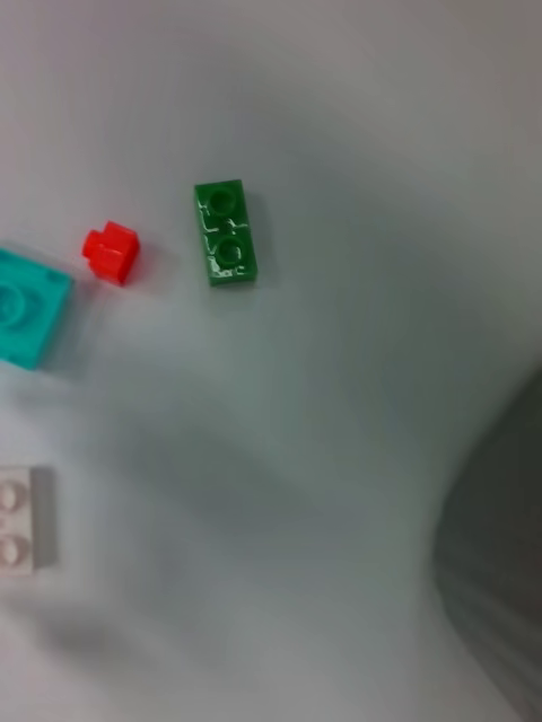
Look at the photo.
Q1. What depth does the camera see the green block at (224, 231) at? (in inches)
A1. Roughly 8.5 in

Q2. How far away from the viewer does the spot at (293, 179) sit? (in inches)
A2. Roughly 9.1 in

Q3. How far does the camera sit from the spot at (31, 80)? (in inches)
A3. Roughly 8.8 in

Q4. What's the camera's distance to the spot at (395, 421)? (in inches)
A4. Roughly 8.9 in

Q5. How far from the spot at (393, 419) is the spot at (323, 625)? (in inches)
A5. Roughly 2.7 in

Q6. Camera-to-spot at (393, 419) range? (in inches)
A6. Roughly 8.9 in

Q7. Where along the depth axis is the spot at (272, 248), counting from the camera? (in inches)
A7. Roughly 9.0 in

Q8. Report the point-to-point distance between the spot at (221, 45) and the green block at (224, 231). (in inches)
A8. Roughly 2.6 in

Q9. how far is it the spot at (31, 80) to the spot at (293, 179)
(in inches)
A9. Roughly 3.6 in

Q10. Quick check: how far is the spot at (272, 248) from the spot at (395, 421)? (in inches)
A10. Roughly 2.8 in

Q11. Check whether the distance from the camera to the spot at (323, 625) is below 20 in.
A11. Yes

